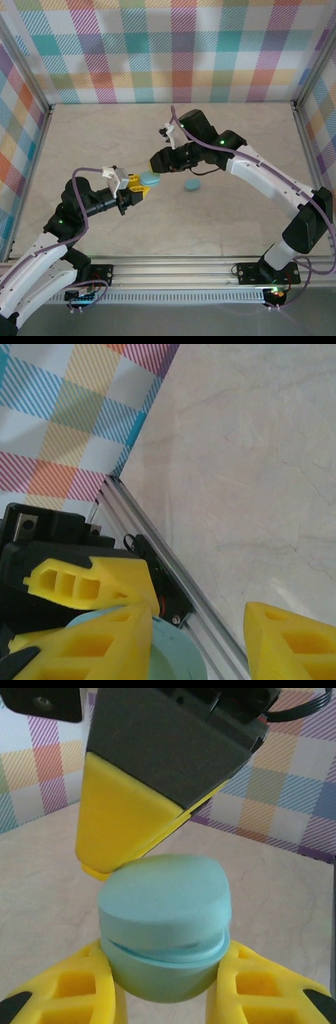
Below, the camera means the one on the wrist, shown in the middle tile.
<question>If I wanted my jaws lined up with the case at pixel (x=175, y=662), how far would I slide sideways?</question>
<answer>Left by 0.3 in</answer>
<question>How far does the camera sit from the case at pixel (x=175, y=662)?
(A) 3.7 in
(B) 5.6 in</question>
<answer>A</answer>
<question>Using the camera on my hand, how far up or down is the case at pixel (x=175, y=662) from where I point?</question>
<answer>Down by 0.6 in</answer>
